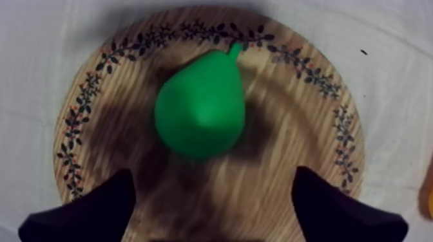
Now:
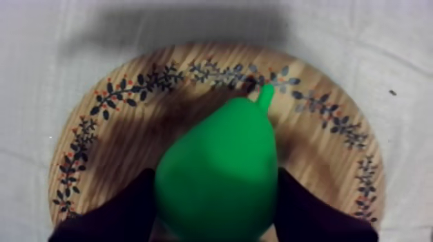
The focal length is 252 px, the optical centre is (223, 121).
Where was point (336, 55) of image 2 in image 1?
[307, 18]
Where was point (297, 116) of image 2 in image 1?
[273, 67]
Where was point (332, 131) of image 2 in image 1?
[306, 81]
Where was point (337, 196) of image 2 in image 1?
[316, 144]
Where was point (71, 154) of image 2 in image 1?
[77, 107]
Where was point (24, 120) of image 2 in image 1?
[34, 83]
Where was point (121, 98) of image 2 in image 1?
[123, 55]
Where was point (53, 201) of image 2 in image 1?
[57, 154]
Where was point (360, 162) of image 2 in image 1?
[336, 111]
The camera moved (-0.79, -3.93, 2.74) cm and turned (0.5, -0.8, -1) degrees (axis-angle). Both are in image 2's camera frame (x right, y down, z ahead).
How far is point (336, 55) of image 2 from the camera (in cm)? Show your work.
Match in image 1: (307, 18)
Lens distortion: too large to triangulate
Estimated depth: about 18.0 cm
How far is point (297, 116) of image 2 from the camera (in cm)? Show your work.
Match in image 1: (273, 67)
Lens distortion: small
Without the rotation = (273, 67) rotated by (-0.5, 0.8, 1) degrees = (277, 70)
Parallax in y = 70 - 116 = -46 px
Pixels from centre = 70 - 121 = -51 px
Depth = (focal length * move down - pixels from centre * move ahead) / parallax = (252 * (-3.93) - (-51) * 2.74) / (-46) = (-990.36 - (-139.74)) / (-46) = -850.62 / (-46) = 18.5 cm
